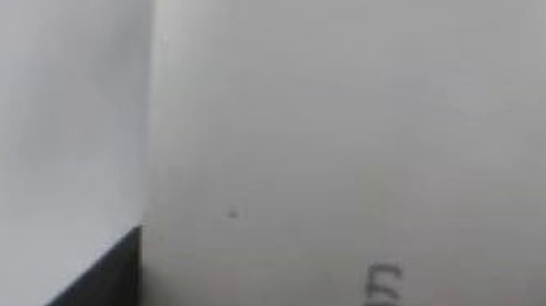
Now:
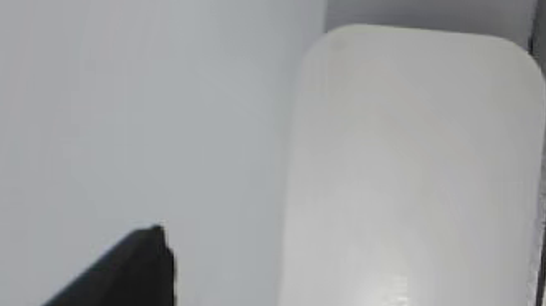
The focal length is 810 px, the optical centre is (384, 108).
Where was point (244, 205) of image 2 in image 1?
out of view
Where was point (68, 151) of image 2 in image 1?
out of view
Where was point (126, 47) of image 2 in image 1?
out of view
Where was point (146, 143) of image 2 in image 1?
out of view
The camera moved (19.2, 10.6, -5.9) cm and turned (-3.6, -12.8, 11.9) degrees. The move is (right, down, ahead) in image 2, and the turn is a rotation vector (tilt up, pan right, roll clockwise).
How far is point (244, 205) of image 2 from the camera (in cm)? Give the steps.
In image 1: out of view, so can't triangulate
Depth by eye ≈ 23.7 cm
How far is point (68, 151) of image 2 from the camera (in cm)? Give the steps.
In image 1: out of view, so can't triangulate
Depth by eye ≈ 23.9 cm
